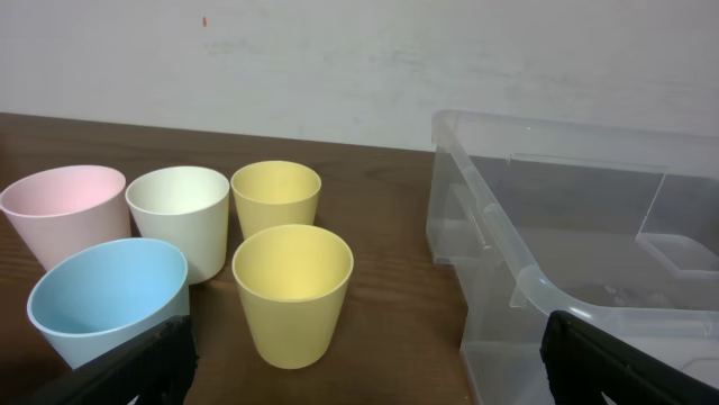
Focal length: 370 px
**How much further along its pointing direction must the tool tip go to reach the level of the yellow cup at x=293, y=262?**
15.5cm

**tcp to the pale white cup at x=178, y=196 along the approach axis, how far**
22.3cm

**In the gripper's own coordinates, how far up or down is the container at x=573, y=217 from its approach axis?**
14.0cm down

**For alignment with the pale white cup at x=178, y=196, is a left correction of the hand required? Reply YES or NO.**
YES

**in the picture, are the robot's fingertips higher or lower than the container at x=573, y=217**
Lower

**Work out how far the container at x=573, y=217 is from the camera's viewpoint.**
44.5cm

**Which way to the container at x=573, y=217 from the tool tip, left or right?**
Right

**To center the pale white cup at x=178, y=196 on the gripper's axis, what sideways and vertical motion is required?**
16.4cm to the left, then 6.5cm down

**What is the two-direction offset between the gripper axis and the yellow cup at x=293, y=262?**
5.1cm to the left, then 8.8cm down

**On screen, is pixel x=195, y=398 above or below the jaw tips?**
Below

